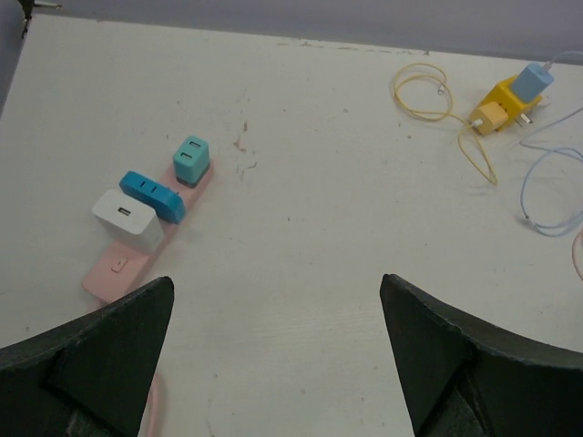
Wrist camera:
> would 6 centimetres of forward travel leave the gripper short of the white charger block @ (132, 222)
Yes or no?
Yes.
> left or right of the gripper, the white charger block @ (132, 222)?
Left.
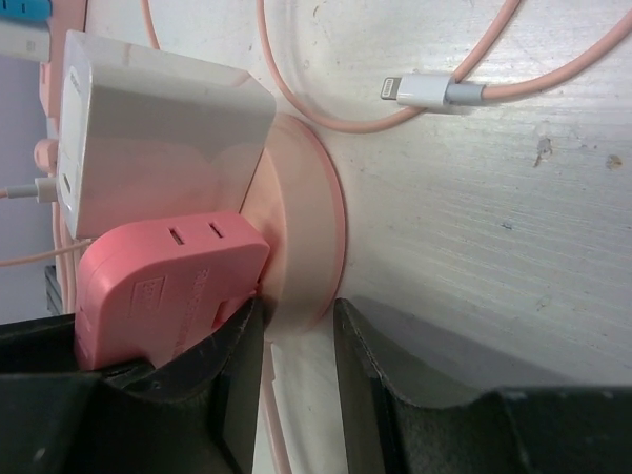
> left or right of the gripper, the white adapter @ (163, 130)?
Left.
